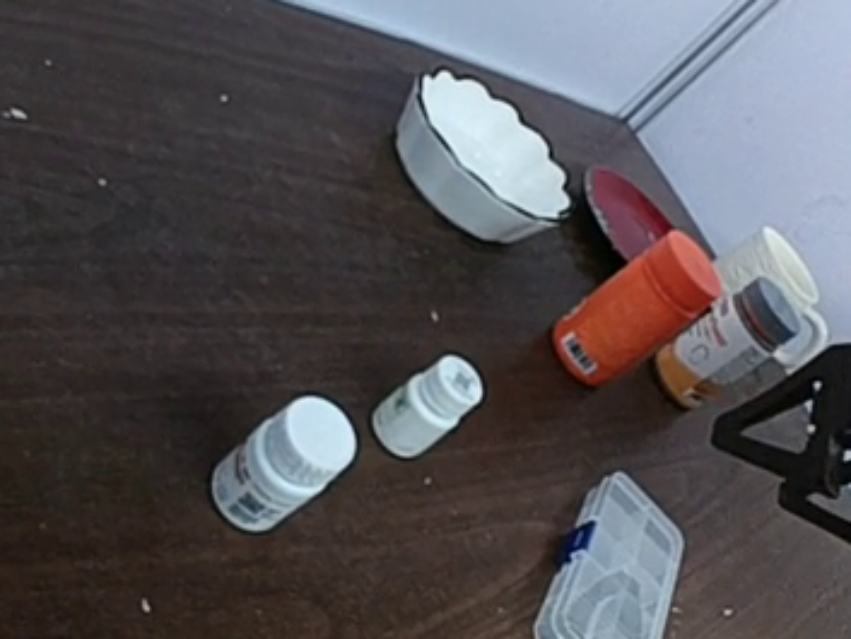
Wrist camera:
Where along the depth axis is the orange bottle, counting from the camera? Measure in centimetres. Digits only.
47.0
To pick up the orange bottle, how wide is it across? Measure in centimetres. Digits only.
5.3
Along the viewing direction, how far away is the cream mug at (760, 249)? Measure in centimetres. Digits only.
71.5
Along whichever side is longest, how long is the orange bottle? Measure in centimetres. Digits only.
11.4
